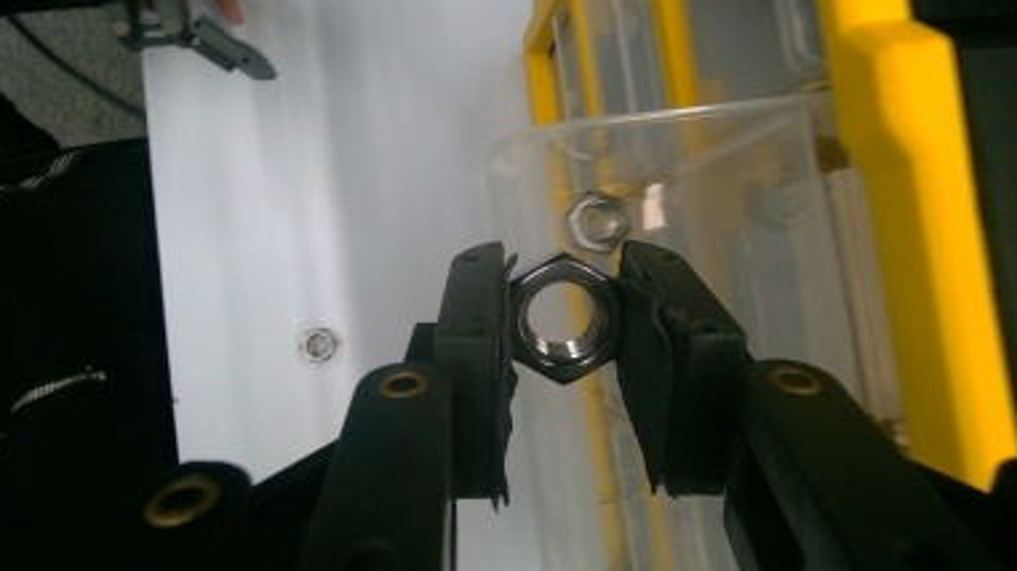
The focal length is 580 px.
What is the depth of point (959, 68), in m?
0.12
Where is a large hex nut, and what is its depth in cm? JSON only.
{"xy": [569, 358], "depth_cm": 10.6}
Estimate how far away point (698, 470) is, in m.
0.08
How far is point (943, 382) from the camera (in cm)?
12.1
